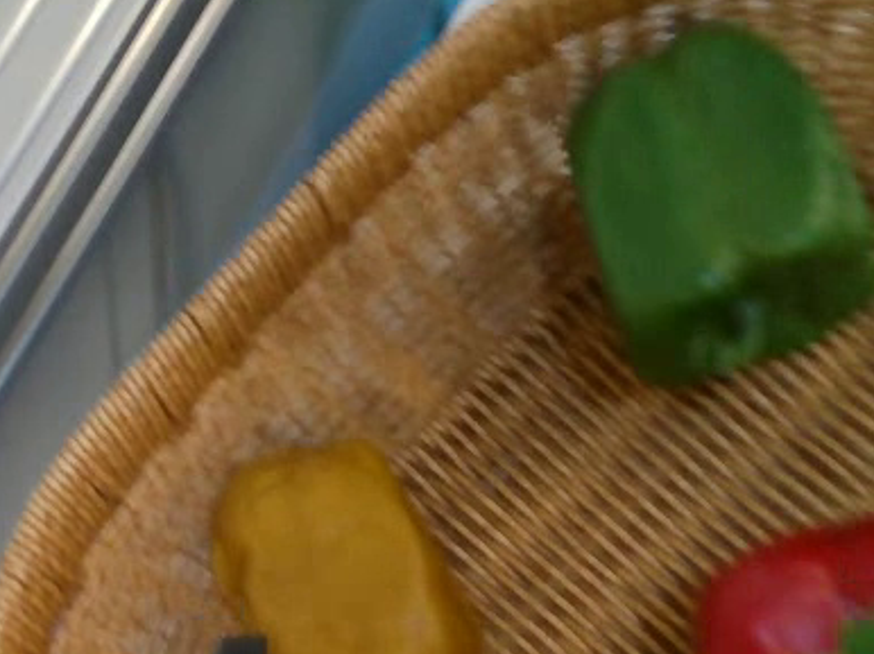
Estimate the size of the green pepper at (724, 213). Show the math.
Actual size ≈ 8.3 cm
Edge pixels: (666, 50), (775, 355)
Apparent size = √((775 − 666)² + (355 − 50)²) = 324 px
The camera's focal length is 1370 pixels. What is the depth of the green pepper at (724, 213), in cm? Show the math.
Distance from the camera = focal length × actual size / apparent size = 1370 × 8.3 / 324 = 35.1 cm
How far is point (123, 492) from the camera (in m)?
0.362
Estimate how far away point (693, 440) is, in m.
0.375
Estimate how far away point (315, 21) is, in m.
0.743
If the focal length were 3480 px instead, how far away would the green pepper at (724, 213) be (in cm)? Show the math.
Distance from the camera = focal length × actual size / apparent size = 3480 × 8.3 / 324 = 89.1 cm
